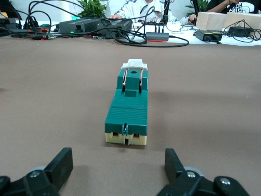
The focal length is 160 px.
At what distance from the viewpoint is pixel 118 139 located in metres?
0.168

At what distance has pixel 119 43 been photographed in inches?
23.13

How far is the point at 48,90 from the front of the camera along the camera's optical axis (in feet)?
0.897

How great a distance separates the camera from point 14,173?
0.460 ft

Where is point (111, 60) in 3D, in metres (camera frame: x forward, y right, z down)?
(0.416, -0.054, -0.104)

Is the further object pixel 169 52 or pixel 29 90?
pixel 169 52

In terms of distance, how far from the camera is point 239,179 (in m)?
0.137

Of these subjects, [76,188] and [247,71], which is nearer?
[76,188]

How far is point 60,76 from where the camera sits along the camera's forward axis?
1.062 ft

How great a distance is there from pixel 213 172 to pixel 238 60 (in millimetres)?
405

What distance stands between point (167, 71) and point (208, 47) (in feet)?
0.987

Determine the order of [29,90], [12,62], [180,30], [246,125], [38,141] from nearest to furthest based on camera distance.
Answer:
1. [38,141]
2. [246,125]
3. [29,90]
4. [12,62]
5. [180,30]

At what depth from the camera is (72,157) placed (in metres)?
0.156

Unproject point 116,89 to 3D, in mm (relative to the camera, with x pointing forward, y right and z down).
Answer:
(212, -20, -14)

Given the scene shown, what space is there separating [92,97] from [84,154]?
4.48 inches

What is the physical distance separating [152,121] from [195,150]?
61 millimetres

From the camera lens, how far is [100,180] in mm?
136

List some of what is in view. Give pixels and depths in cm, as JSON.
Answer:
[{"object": "load switch", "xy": [127, 110], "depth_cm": 17.5}]
